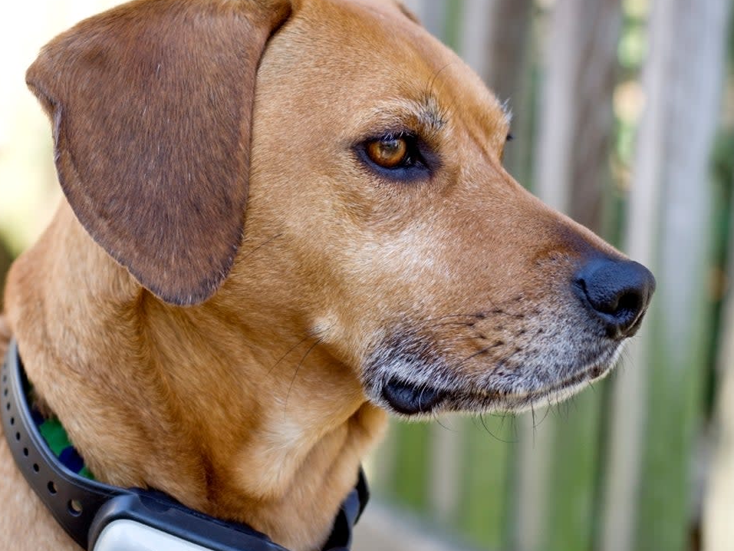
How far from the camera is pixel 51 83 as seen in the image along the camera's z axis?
1.80 metres

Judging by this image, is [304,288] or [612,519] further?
[612,519]

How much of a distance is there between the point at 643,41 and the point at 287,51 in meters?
1.60

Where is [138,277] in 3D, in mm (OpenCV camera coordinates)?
(-386, 3, 1748)

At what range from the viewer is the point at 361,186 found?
1956mm

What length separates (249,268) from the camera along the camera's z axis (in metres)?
1.94

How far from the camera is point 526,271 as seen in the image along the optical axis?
6.35 feet

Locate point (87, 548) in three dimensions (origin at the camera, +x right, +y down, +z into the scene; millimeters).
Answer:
(-480, 469, 1775)

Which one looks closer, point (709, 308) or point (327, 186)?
point (327, 186)

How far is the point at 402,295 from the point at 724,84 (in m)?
1.52

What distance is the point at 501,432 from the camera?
3.65 meters

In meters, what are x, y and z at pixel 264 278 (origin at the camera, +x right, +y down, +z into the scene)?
(-0.19, 0.01, 1.94)

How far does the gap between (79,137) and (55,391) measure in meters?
0.46

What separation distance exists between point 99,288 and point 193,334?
190mm

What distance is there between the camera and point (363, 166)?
1.96m

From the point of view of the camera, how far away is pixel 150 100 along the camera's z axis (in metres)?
1.83

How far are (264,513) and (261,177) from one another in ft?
2.10

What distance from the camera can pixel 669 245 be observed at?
3.10m

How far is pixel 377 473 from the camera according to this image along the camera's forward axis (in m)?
4.34

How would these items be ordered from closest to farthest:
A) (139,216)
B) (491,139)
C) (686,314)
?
(139,216) < (491,139) < (686,314)

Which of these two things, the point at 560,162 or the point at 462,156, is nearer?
the point at 462,156

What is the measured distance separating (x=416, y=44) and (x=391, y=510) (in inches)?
98.1

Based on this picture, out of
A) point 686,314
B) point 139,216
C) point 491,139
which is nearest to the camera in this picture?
point 139,216
